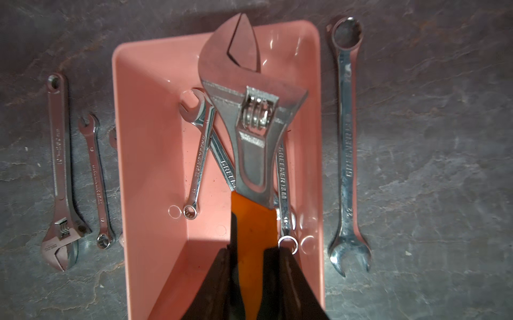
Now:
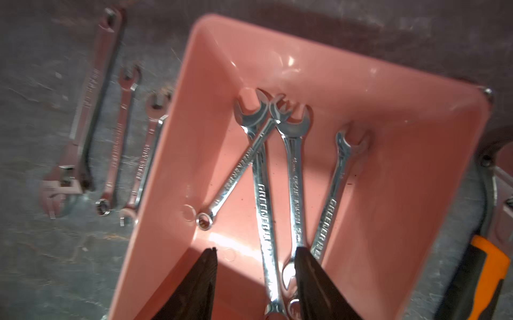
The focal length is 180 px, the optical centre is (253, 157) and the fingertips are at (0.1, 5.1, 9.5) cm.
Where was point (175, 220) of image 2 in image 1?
[165, 223]
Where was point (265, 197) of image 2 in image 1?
[229, 170]
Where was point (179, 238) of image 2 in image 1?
[174, 236]
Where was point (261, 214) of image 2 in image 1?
[232, 184]
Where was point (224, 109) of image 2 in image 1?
[173, 115]
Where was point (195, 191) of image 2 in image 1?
[174, 192]
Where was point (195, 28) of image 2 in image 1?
[113, 59]
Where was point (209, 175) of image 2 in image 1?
[181, 173]
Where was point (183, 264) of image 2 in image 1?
[186, 254]
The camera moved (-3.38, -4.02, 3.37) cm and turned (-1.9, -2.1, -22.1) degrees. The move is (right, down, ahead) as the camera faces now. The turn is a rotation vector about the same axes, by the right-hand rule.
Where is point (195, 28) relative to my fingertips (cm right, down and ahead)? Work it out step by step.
Match in image 1: (113, 59)
Lens distortion: small, but non-square pixels can throw off triangulation
Depth by eye: about 11.0 cm
Right of the camera: about -3.5 cm
Down from the camera: about -7.3 cm
From the fingertips = (right, down, depth) - fingertips = (-3.5, -7.3, 11.0) - (0.1, 5.1, 9.5) = (-3.6, -12.4, 1.5) cm
Between the fingers? no
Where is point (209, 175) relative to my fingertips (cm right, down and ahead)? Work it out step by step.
Match in image 1: (181, 173)
Lens distortion: small
Corrected for the turn = (181, 173) rotated by (1.9, 2.1, 22.1) degrees = (189, 140)
Disparity in y = 140 - 175 = -35 px
Pixels from centre = 140 - 157 = -17 px
Depth = (focal length * move down - pixels from centre * move ahead) / disparity = (180 * (-4.02) - (-17) * 3.37) / (-35) = (-723.6 - (-57.29)) / (-35) = -666.31 / (-35) = 19.0 cm
Right of the camera = (x - centre x) * depth / focal length = (209 - 253) * 19.0 / 180 = -4.6 cm
Down from the camera = (y - centre y) * depth / focal length = (175 - 157) * 19.0 / 180 = 1.9 cm
From the fingertips = (right, down, depth) - fingertips = (-4.6, 1.9, 19.0) - (0.1, 5.1, 9.5) = (-4.7, -3.2, 9.5) cm
Between the fingers? no
